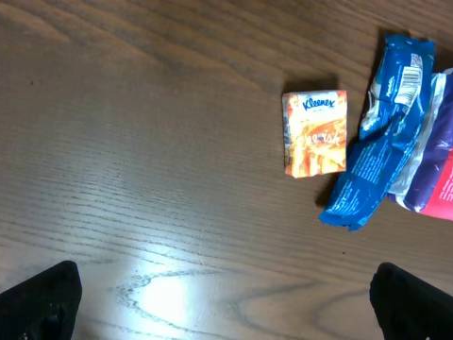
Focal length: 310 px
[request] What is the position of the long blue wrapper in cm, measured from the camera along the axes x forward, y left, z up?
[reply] (26.8, -15.6, 7.3)
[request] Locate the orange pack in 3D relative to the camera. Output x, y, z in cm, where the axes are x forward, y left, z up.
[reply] (25.9, -7.6, 5.1)
